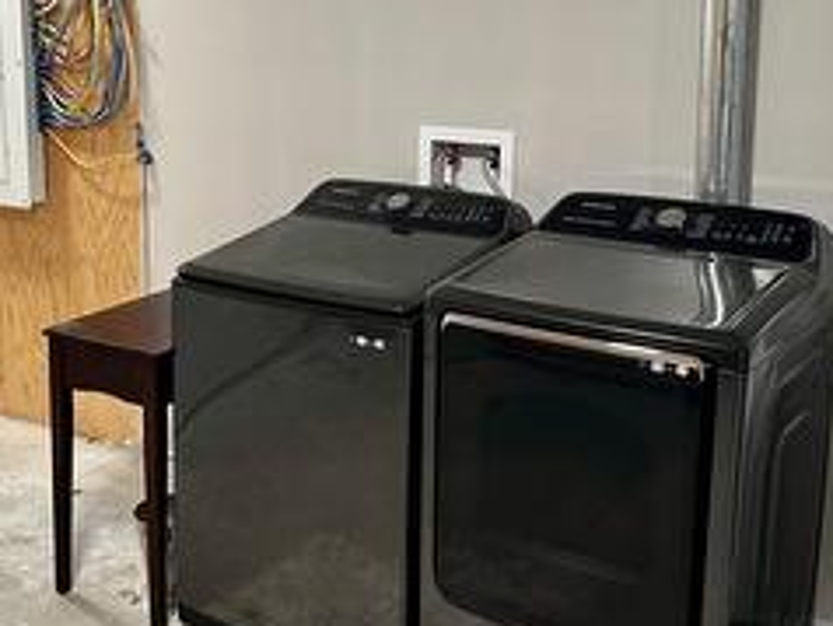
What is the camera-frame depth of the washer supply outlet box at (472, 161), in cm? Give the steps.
Opposite edges: (417, 161), (514, 161)
True size across the line of sight ~ 26.4 cm
Apparent size = 514 - 417 = 97 px
Focal length ~ 1160 px
Distance = focal length * true size / apparent size = 1160 * 26.4 / 97 = 315.7 cm
